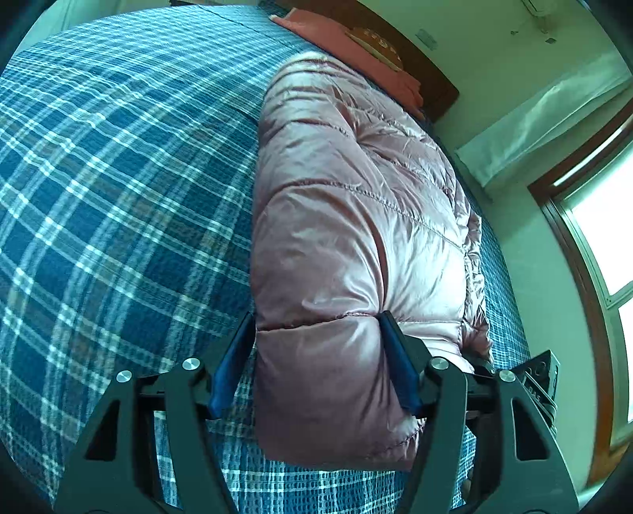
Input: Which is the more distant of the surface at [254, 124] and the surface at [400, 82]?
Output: the surface at [400, 82]
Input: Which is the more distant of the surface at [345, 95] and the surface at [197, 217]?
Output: the surface at [345, 95]
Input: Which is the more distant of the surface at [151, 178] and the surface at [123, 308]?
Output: the surface at [151, 178]
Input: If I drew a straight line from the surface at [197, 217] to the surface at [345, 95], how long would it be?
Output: 163 millimetres
